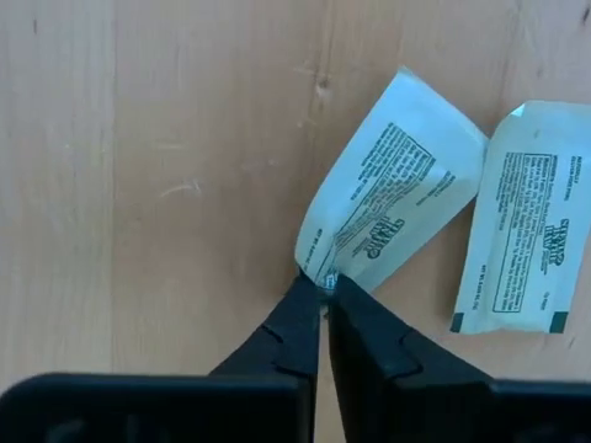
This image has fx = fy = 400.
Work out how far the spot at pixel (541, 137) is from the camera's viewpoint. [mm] 96
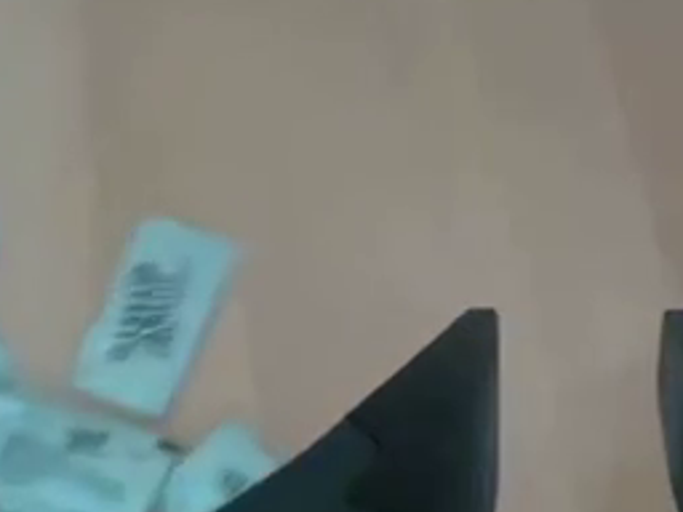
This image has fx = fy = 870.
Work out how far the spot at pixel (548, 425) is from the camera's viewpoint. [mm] 269
